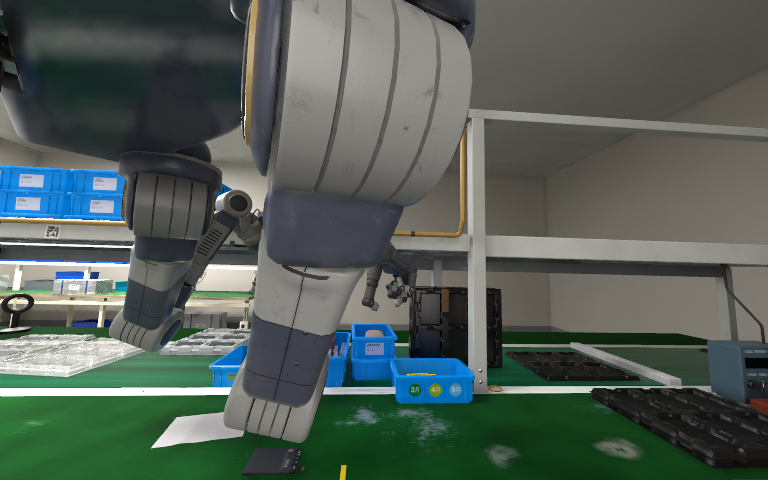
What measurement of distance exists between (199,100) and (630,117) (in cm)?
442.1

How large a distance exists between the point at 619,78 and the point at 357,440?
3.57 metres

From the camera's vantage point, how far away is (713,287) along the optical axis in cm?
269.1

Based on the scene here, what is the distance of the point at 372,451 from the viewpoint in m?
0.50

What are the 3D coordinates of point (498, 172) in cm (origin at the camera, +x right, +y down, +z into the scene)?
(213.3, -125.8, 508.6)

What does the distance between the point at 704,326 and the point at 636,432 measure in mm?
3482

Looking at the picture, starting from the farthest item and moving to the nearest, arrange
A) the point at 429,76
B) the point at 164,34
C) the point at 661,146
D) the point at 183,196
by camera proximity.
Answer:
1. the point at 661,146
2. the point at 183,196
3. the point at 164,34
4. the point at 429,76

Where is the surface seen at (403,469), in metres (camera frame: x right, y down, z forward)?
(0.033, 0.388, 0.461)

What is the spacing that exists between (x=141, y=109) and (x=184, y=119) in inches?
1.37

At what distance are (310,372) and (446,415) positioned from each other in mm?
536

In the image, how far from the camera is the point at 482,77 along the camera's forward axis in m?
2.58

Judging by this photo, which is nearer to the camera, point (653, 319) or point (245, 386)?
point (245, 386)

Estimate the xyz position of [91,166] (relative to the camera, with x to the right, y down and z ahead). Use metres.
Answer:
(-5.026, -1.263, 4.691)

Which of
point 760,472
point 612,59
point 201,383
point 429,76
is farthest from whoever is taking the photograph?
point 612,59

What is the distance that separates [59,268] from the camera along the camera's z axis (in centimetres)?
449.8

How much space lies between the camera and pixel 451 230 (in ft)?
16.50

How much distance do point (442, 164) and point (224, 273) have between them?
5347 mm

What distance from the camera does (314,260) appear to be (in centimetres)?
16.7

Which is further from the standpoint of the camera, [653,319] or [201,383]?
[653,319]

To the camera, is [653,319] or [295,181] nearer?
[295,181]

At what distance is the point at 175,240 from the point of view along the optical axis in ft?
1.42

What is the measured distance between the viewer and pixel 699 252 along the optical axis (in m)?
0.85

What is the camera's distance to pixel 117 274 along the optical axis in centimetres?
455.2
